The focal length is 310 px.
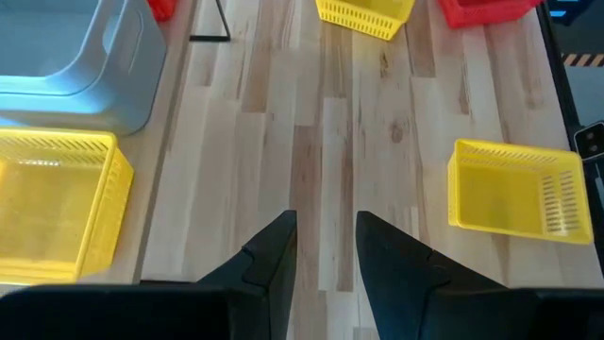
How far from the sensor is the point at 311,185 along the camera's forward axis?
0.433 m

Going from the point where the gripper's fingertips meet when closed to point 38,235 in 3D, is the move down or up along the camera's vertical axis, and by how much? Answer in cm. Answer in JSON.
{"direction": "down", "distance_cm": 3.6}

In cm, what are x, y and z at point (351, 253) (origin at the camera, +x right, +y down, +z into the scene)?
(6.2, 10.7, 40.3)

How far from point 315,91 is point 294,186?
159mm

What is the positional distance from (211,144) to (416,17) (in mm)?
410

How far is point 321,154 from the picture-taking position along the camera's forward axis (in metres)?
0.447

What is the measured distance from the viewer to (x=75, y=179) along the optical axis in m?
0.282

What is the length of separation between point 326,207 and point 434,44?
0.333m

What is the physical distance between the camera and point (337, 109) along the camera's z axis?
47.0 centimetres

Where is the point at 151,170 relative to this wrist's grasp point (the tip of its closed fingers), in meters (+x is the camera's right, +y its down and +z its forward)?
(-0.154, -0.021, 0.178)

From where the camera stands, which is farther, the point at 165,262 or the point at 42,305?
the point at 165,262

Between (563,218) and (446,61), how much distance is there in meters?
0.281

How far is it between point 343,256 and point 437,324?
0.355 meters

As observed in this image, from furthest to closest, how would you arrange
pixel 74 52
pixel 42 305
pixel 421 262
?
pixel 74 52, pixel 421 262, pixel 42 305

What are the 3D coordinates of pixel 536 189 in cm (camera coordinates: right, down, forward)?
(32.3, 2.3, 42.1)

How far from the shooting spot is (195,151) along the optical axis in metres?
0.452

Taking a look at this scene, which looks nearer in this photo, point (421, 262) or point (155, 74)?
point (421, 262)

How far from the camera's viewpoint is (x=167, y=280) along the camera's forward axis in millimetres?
395

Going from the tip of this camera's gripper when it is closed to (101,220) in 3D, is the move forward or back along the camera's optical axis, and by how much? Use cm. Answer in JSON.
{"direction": "forward", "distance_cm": 12.2}

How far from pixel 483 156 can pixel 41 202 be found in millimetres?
500

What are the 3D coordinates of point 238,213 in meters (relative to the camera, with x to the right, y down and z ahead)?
(-0.091, 0.057, 0.422)

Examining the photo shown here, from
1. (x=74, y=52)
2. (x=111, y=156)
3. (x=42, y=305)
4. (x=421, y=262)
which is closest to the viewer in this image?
(x=42, y=305)

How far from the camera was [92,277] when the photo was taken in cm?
25.5

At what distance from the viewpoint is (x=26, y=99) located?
0.227 meters

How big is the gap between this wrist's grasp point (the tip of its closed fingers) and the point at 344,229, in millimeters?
311

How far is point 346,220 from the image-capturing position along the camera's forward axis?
41.6 centimetres

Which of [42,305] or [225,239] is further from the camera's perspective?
[225,239]
